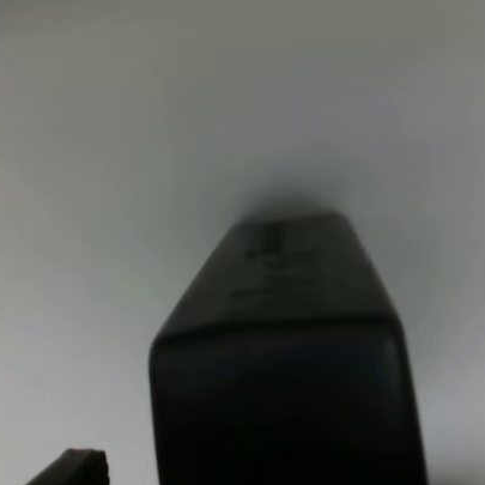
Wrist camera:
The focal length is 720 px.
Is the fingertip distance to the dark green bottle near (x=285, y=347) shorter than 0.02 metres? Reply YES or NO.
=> NO.
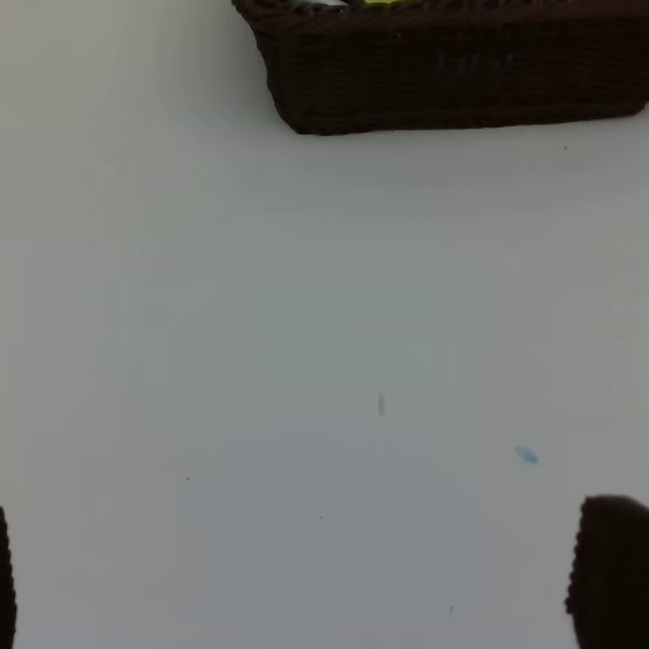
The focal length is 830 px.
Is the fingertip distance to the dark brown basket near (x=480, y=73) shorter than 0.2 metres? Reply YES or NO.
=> NO.
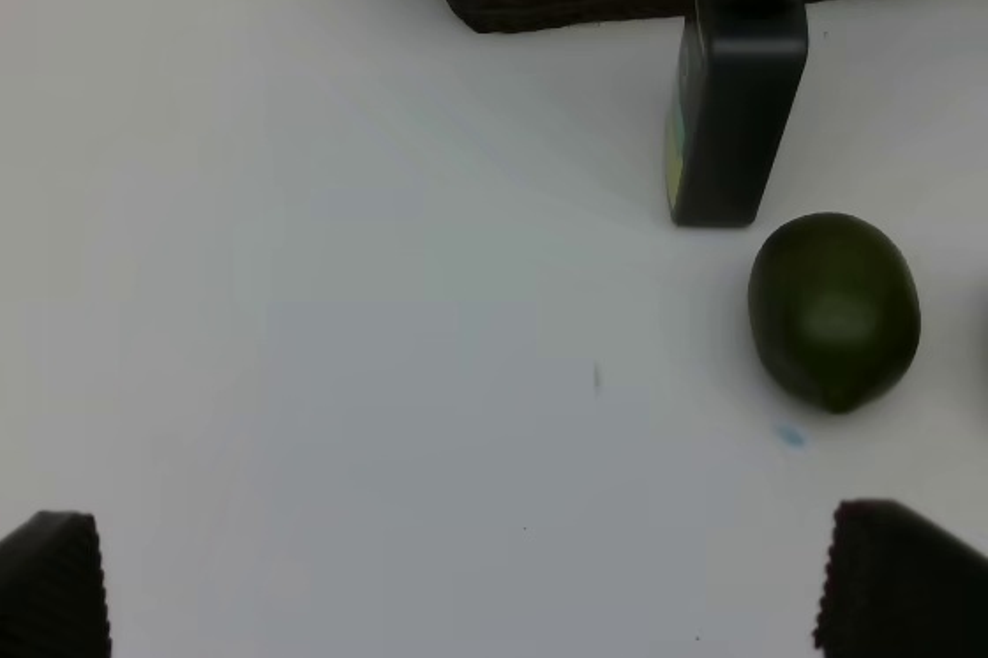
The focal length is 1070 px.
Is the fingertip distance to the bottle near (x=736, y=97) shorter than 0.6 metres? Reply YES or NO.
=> YES.
